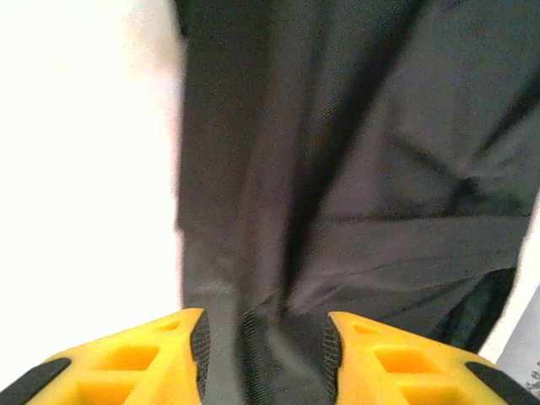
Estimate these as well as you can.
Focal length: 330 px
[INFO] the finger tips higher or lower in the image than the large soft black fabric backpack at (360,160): lower
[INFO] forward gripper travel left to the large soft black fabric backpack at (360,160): 7.3 cm
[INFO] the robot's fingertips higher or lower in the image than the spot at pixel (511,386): higher
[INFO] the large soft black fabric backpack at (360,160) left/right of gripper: right
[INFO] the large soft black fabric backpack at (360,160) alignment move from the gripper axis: right: 4.2 cm and up: 2.5 cm
